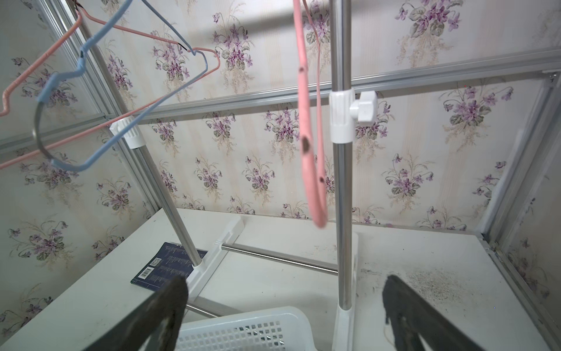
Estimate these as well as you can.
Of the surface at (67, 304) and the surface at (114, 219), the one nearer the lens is the surface at (67, 304).
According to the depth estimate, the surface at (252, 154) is 66.1 centimetres from the camera.
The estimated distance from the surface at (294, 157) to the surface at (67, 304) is 73.3 centimetres.
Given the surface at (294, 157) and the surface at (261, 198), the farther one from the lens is the surface at (261, 198).
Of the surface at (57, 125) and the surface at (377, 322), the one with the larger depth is the surface at (57, 125).
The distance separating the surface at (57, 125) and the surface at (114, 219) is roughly 34.6 centimetres.
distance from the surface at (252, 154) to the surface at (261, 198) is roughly 16.1 centimetres
